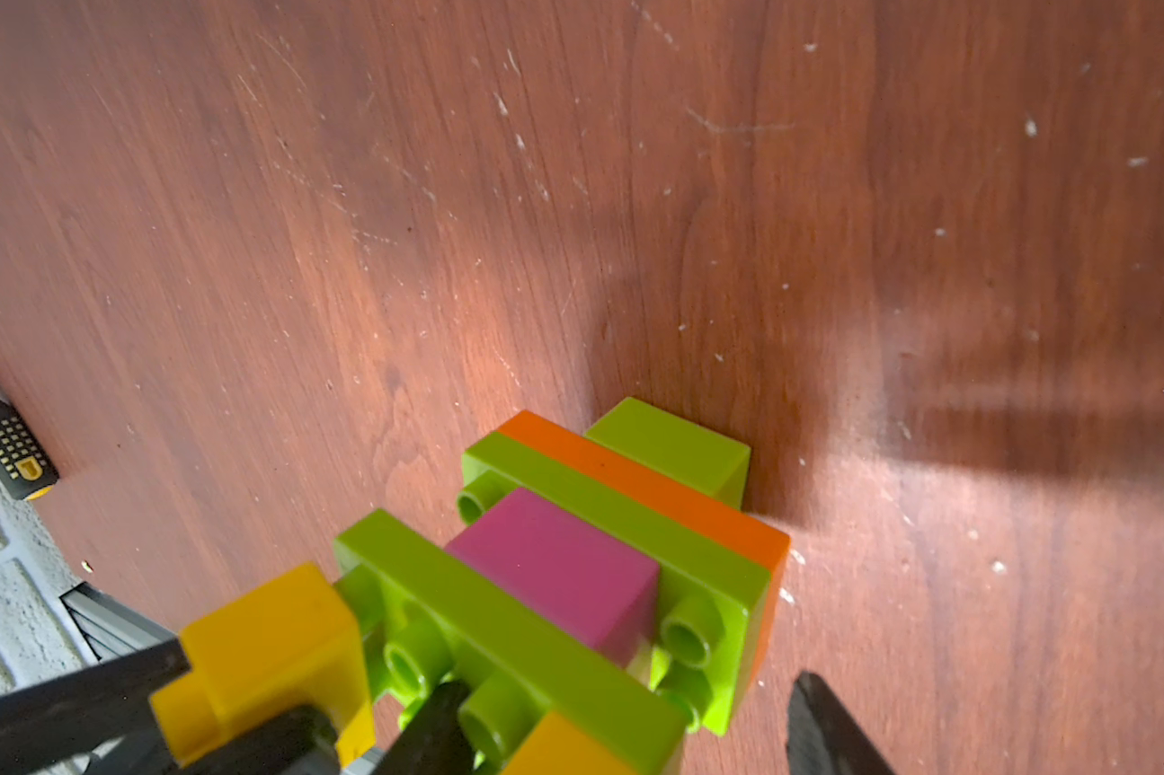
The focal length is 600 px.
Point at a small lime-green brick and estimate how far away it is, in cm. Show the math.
Position in the image: (672, 444)
Edge pixels: (605, 414), (746, 479)
Size in pixels = √((746 − 605)² + (479 − 414)²) = 155 px
Actual size ≈ 3.3 cm
Depth = focal length × actual size ÷ size in pixels = 600 × 3.3 ÷ 155 = 12.8 cm
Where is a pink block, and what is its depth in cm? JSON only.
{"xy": [559, 568], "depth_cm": 9.7}
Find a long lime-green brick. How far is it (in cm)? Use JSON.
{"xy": [614, 513], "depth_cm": 10.7}
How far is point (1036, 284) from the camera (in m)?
0.092
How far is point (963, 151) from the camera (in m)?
0.091
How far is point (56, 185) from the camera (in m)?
0.252
